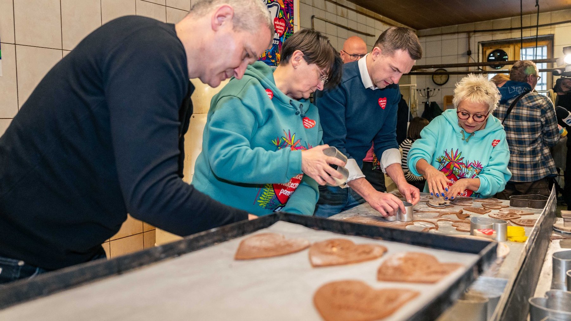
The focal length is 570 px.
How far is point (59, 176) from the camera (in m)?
1.424
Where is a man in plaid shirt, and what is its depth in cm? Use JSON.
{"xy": [528, 133], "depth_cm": 350.9}
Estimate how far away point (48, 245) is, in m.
1.496
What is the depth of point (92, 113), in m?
1.395
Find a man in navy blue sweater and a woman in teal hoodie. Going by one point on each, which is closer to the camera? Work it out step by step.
Man in navy blue sweater: at (368, 123), depth ≈ 253.0 cm
Woman in teal hoodie: at (269, 132), depth ≈ 192.3 cm
Depths: 192.3 < 253.0
Closer: woman in teal hoodie
